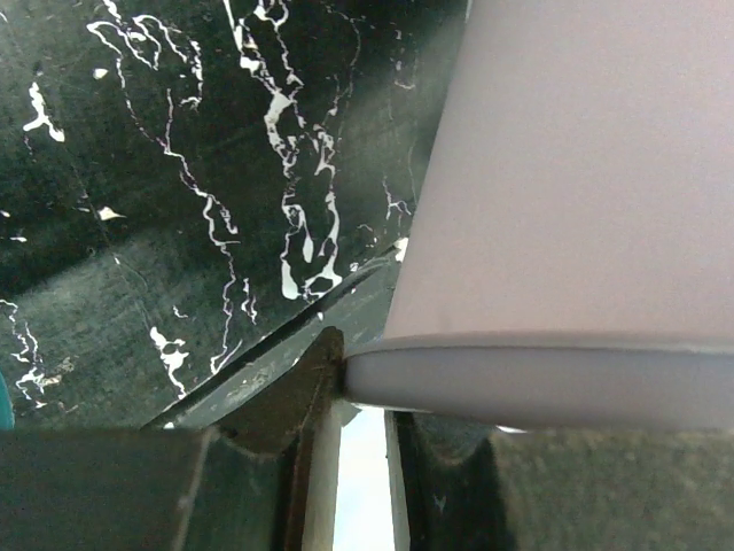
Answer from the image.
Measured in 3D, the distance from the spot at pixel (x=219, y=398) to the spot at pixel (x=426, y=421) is 187 mm.
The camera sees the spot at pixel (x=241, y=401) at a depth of 259 mm.
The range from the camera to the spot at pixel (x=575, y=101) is 110 mm.
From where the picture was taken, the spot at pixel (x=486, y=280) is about 100 mm away.
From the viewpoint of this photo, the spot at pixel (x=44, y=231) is 148 mm away.
